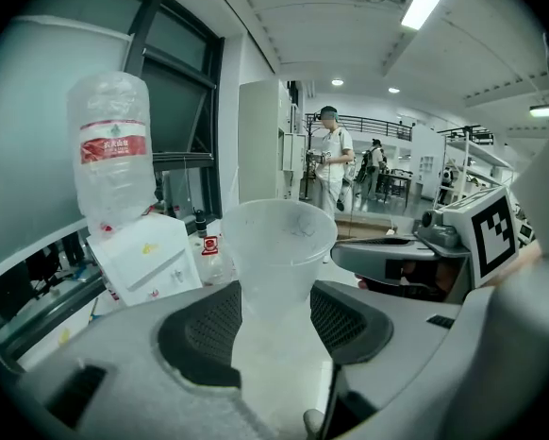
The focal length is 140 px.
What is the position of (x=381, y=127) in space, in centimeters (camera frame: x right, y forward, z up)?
(513.8, 506.0, 434.0)

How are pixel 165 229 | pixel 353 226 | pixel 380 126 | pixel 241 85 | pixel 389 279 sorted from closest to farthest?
pixel 389 279, pixel 165 229, pixel 241 85, pixel 353 226, pixel 380 126

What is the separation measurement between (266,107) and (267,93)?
131mm

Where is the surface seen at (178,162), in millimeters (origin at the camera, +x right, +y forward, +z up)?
(-785, 985, 459)

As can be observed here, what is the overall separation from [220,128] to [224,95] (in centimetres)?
35.4

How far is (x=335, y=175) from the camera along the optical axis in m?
1.491

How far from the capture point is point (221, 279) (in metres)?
0.963

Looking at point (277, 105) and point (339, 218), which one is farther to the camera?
point (339, 218)

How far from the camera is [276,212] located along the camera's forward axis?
0.336 feet

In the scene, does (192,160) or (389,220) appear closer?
(192,160)

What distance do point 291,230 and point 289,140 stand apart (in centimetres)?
156.1

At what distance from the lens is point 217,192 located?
1.499 meters

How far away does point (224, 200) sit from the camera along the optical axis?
154.1 cm

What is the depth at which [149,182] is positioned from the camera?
36.4cm

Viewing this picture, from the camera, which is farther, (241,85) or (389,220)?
(389,220)

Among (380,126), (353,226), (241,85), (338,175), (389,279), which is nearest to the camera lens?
(389,279)

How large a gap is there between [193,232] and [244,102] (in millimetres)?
1360

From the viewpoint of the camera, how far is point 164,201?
126.8cm

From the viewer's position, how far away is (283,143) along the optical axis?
141.7 cm

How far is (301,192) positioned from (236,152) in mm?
1989

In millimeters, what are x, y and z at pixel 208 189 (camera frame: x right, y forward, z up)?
(-746, 1513, 344)

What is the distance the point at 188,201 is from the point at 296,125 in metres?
1.816

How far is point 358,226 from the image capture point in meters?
2.127
